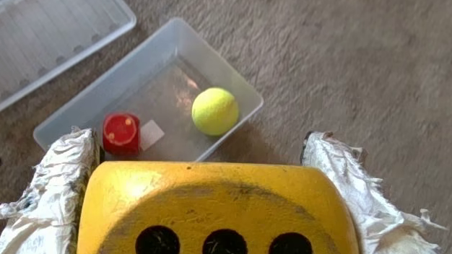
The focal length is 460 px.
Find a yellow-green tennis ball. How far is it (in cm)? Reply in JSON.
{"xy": [214, 112], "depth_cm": 64.4}
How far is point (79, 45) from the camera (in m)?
0.736
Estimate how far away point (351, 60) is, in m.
0.726
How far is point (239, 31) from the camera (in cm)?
74.2
